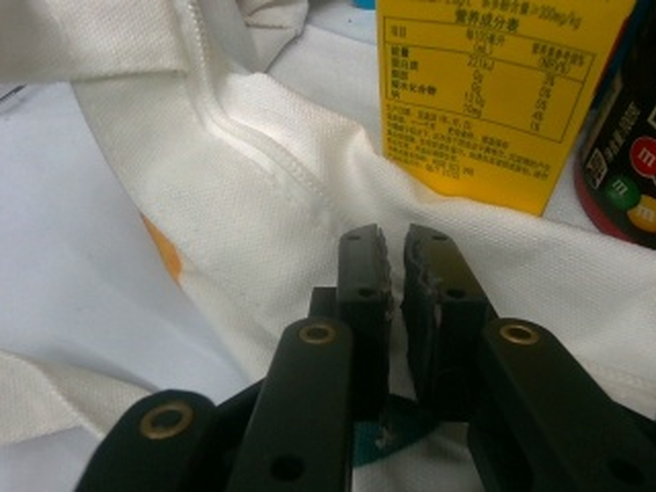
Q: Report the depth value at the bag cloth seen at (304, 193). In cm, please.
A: approximately 10.3 cm
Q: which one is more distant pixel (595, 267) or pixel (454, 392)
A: pixel (595, 267)
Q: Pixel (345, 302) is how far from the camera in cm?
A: approximately 6.8 cm
